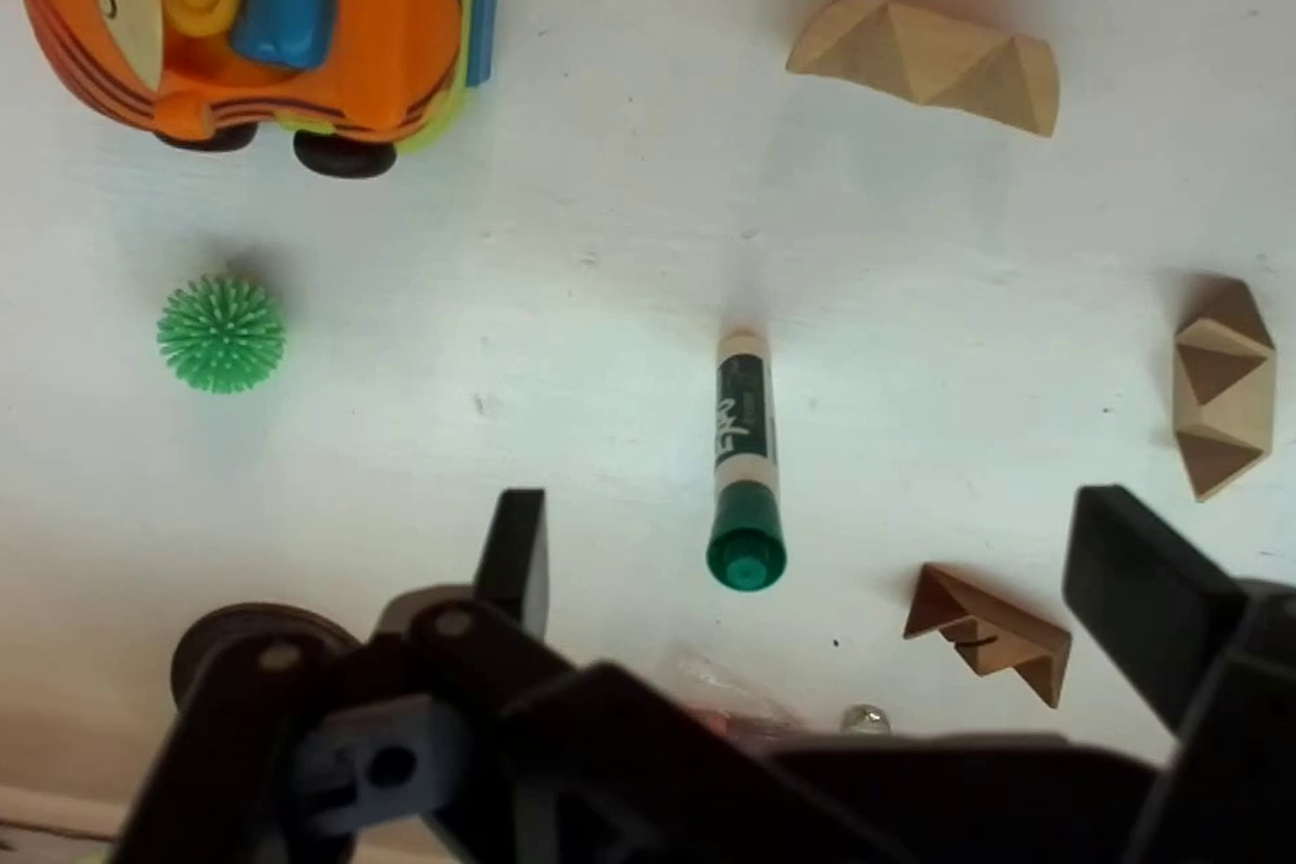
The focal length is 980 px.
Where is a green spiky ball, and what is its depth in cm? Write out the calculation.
Pixel: (221, 333)
Opposite edges: (167, 366), (281, 299)
Size in the image = √((281 − 167)² + (366 − 299)²) = 132 px
Real size ≈ 4.0 cm
Distance = focal length × real size ÷ size in the image = 980 × 4.0 ÷ 132 = 29.7 cm
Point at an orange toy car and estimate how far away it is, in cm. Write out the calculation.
Pixel: (305, 25)
Opposite edges: (37, 41), (491, 41)
Size in the image = 491 − 37 = 454 px
Real size ≈ 11.3 cm
Distance = focal length × real size ÷ size in the image = 980 × 11.3 ÷ 454 = 24.4 cm
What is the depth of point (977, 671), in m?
0.342
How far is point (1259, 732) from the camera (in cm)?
8.8
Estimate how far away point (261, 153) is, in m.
0.306
